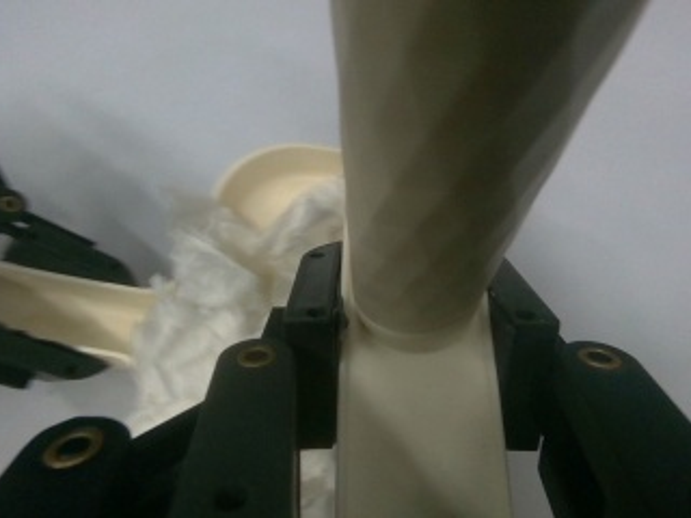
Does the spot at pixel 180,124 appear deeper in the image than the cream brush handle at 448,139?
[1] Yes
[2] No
1
